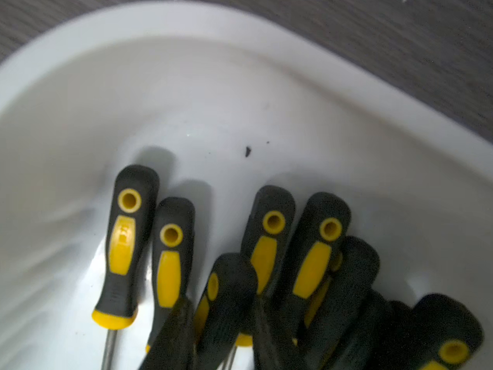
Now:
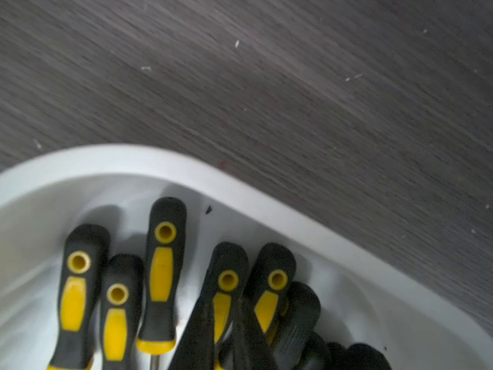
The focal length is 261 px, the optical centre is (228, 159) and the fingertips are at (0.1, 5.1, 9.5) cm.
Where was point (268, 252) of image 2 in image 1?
[318, 200]
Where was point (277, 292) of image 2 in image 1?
[330, 243]
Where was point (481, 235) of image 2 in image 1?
out of view
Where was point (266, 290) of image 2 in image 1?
[317, 241]
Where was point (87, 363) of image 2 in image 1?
[132, 312]
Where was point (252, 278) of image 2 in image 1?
[300, 227]
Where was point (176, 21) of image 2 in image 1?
out of view
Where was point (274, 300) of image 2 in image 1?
[327, 252]
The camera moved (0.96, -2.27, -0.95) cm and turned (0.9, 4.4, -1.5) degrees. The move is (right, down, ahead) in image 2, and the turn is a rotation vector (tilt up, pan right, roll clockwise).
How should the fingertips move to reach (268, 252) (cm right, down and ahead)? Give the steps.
Same point in image 1: (318, 200)
Lens distortion: small, but non-square pixels can throw off triangulation
Depth by eye ≈ 11.5 cm
Right of the camera ≈ 1.8 cm
Down from the camera ≈ 3.8 cm
Offset = (right, down, depth) - fingertips = (1.8, 3.8, 11.5) - (0.1, 5.1, 9.5) = (1.7, -1.3, 2.0) cm
Is that point where the fingertips would close? no
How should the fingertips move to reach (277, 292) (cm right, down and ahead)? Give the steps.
Same point in image 1: (330, 243)
Lens distortion: small, but non-square pixels can throw off triangulation
Depth by eye ≈ 10.9 cm
Right of the camera ≈ 2.1 cm
Down from the camera ≈ 5.2 cm
Offset = (right, down, depth) - fingertips = (2.1, 5.2, 10.9) - (0.1, 5.1, 9.5) = (2.0, 0.1, 1.4) cm
Is that point where the fingertips would close? maybe
